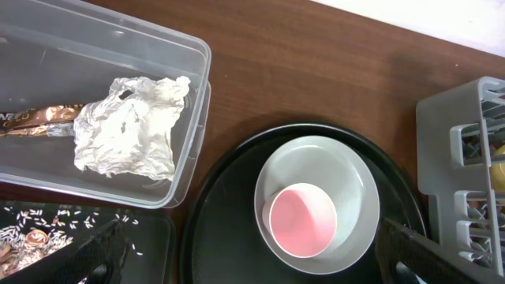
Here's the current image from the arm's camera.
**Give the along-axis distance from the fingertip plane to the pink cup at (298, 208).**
21.2 cm.

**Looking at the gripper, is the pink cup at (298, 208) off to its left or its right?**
Right.

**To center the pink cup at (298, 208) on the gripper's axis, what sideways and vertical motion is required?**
6.4 cm right, 17.0 cm down.

